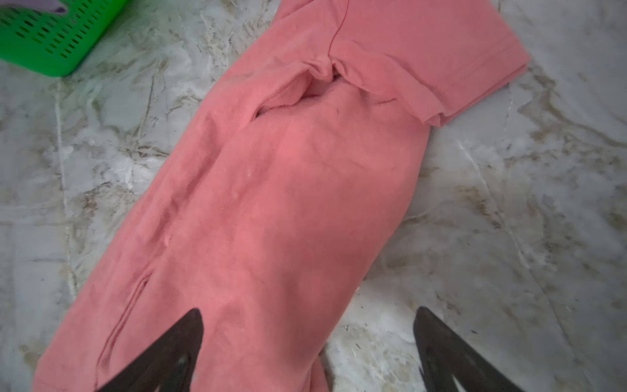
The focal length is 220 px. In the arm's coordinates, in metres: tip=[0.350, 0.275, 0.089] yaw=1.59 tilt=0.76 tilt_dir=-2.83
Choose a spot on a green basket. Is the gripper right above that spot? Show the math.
Green basket: at (46, 42)
Where the gripper would land: (323, 301)
Offset right in the image ≈ -0.311 m
Offset up in the image ≈ 0.248 m
Image right, in the arm's axes = (cos(yaw), sin(yaw)) = (cos(1.59), sin(1.59)) = (-0.019, 1.000)
Image up, in the arm's axes = (-sin(yaw), cos(yaw)) = (-1.000, -0.019)
Move = offset right × image right + offset up × image up = -0.311 × (-0.019, 1.000) + 0.248 × (-1.000, -0.019) = (-0.242, -0.316) m
Goal = tip + move = (0.350, 0.275) + (-0.242, -0.316) = (0.108, -0.041) m
Distance to move = √((-0.242)² + (-0.316)²) = 0.398 m
Lined up (within 0.02 m)? 0.398 ≥ 0.02, so no
